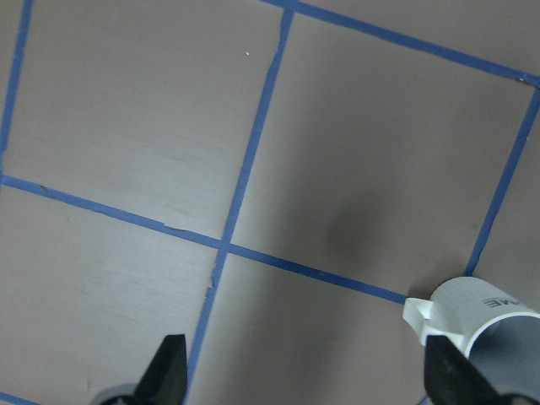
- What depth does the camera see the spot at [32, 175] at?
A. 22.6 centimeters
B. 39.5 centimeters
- B
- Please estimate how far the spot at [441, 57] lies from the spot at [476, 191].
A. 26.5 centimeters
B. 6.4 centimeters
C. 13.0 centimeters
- C
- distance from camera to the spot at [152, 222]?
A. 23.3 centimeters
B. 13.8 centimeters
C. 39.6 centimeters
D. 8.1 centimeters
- C
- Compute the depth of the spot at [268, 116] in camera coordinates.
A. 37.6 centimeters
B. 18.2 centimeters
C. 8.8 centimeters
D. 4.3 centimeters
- A
